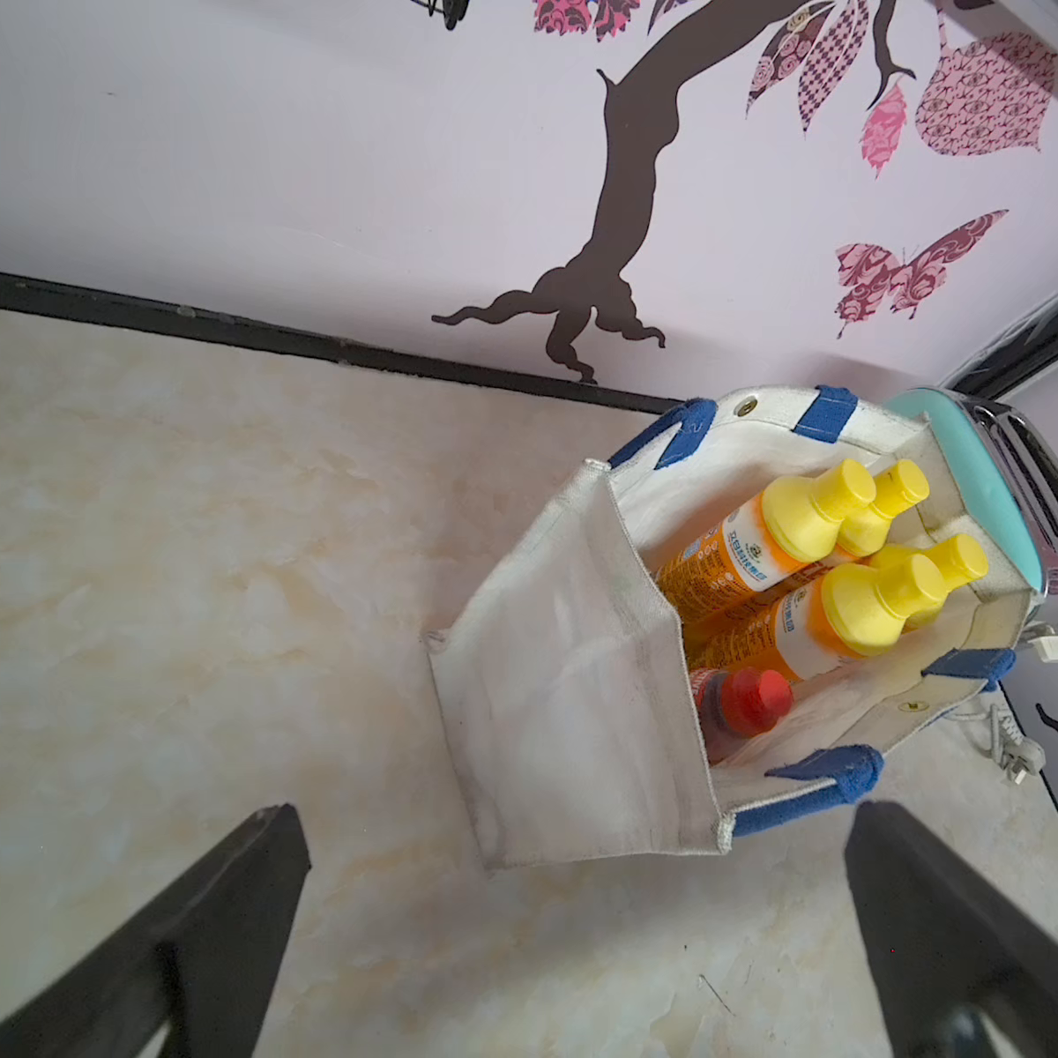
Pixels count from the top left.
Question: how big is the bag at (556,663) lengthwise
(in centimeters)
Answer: 38.0 cm

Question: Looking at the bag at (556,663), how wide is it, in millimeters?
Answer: 160 mm

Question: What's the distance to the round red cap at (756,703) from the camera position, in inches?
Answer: 11.2 in

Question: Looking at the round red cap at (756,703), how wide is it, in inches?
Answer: 1.3 in

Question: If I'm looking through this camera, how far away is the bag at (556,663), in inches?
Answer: 11.6 in

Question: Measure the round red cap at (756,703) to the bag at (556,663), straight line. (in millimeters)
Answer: 98 mm

